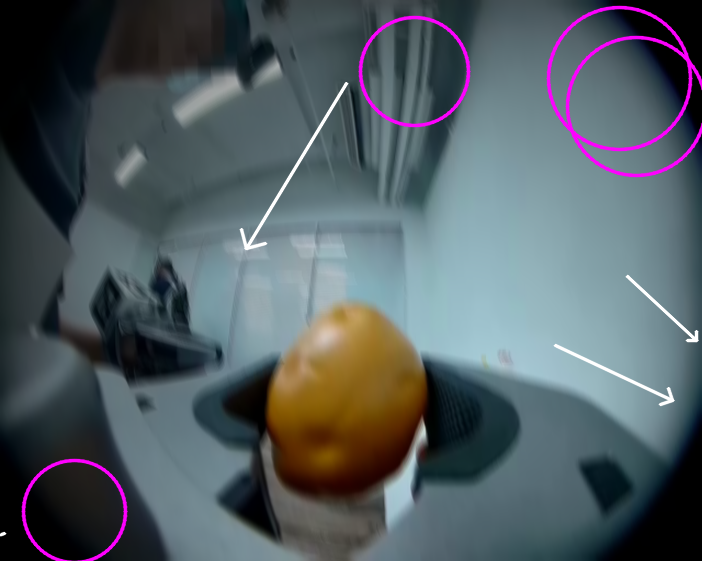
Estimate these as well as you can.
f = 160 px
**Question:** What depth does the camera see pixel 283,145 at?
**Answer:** 1.95 m

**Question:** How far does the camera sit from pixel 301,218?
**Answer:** 2.29 m

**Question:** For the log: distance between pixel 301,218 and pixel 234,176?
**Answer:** 2.26 m

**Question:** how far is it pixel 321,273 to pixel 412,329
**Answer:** 1.26 m

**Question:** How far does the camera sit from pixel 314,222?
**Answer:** 2.24 m

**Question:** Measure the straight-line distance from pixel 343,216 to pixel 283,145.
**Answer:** 1.44 m

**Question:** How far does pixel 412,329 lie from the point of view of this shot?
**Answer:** 1.71 m

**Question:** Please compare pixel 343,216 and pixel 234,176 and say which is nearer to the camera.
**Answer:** pixel 343,216

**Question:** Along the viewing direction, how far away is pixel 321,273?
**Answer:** 2.05 m

